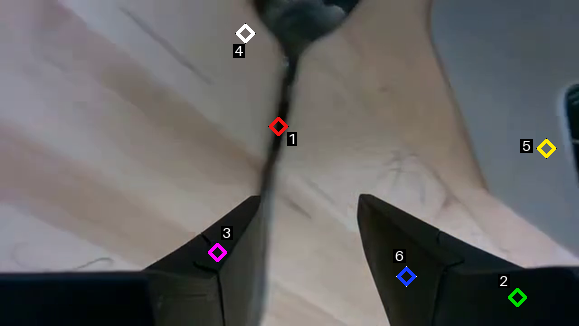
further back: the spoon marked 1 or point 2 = The spoon marked 1
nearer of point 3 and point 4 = Point 3
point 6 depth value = 73 millimeters
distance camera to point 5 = 142 millimeters
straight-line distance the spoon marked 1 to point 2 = 91 millimeters
